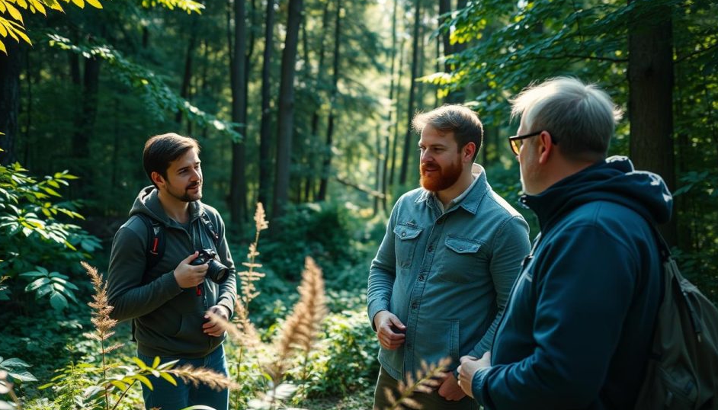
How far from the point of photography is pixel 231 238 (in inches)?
562

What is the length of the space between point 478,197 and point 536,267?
0.96 meters

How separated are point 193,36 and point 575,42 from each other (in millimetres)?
14921

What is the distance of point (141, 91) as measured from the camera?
6.81m

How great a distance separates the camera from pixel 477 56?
18.1 feet

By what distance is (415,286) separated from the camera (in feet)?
8.12

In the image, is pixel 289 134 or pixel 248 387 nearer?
pixel 248 387

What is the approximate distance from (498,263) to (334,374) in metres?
3.39

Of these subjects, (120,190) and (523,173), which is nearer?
(523,173)

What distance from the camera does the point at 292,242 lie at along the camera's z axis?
41.4 feet

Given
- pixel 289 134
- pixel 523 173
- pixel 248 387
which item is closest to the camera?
pixel 523 173

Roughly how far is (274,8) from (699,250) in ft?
43.0

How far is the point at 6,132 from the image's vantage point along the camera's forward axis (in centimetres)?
616

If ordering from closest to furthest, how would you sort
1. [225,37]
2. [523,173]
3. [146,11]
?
[523,173]
[146,11]
[225,37]

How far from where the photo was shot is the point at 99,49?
611 cm

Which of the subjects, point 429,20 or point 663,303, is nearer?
point 663,303

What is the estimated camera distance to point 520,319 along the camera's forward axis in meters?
1.56

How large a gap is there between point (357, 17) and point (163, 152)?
19.7 meters

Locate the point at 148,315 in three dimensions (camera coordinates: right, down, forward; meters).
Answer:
(-1.19, 0.63, 2.63)

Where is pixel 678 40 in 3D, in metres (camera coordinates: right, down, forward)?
(3.38, -1.73, 4.97)

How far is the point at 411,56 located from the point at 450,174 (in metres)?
26.6

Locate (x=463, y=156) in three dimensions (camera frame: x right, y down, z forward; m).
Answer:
(0.55, -0.25, 2.47)

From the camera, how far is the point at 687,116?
5.48 meters
